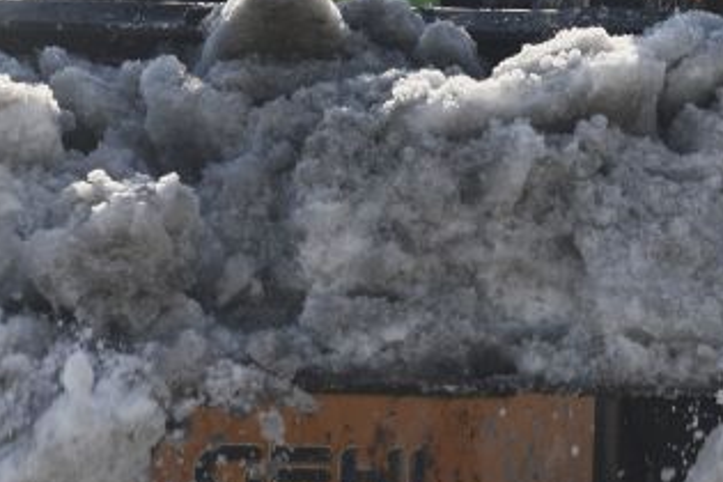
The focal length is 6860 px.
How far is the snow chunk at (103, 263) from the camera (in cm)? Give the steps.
Edge pixels: (25, 249), (201, 249)
Physical size ≈ 20.9 cm
Size in pixels = 201 - 25 = 176 px
Depth = focal length × physical size / size in pixels = 6860 × 20.9 / 176 = 814.6 cm
